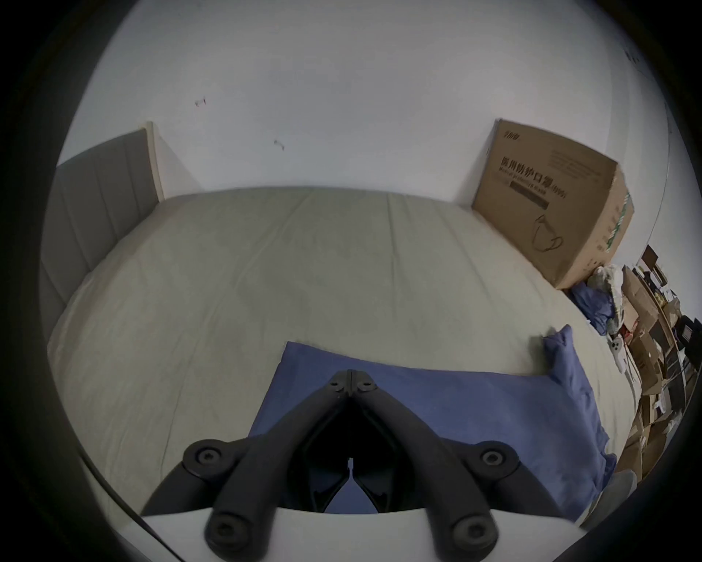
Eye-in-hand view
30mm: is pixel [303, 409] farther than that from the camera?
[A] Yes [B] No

A

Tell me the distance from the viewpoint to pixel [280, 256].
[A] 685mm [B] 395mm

B

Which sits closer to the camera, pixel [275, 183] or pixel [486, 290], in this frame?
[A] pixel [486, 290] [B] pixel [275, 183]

A

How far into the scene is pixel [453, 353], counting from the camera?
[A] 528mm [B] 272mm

B

